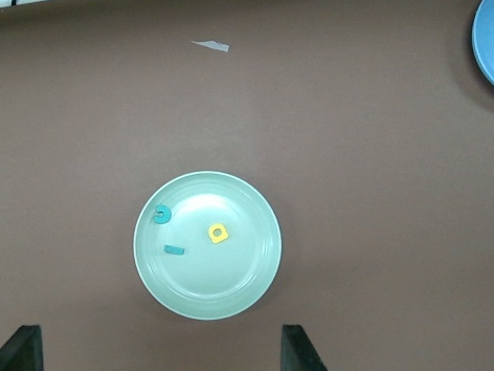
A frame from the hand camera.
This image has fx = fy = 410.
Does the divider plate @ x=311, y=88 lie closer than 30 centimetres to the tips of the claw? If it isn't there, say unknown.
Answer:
unknown
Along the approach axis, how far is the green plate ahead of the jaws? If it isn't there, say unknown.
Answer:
37.9 centimetres
